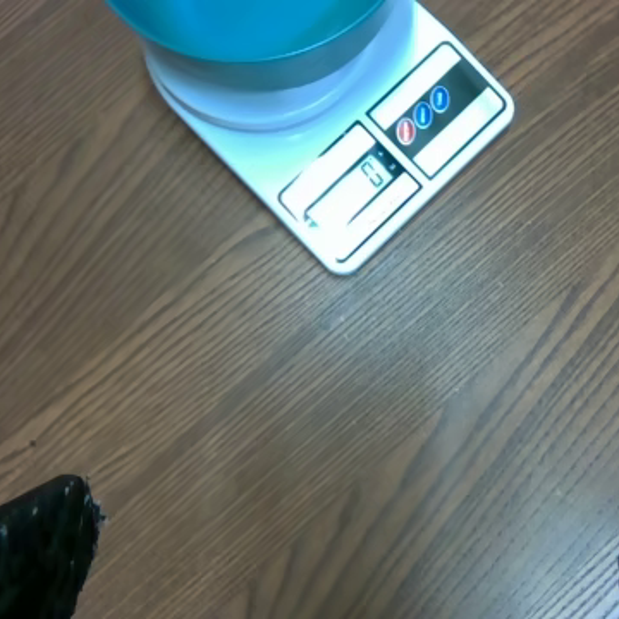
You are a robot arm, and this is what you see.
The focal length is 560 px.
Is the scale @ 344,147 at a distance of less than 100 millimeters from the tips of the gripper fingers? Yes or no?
no
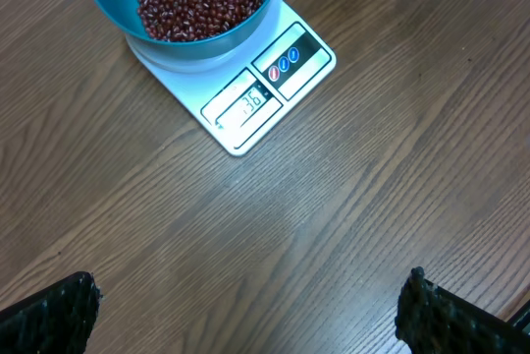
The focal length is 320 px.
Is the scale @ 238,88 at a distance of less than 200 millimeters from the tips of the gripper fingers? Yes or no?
no
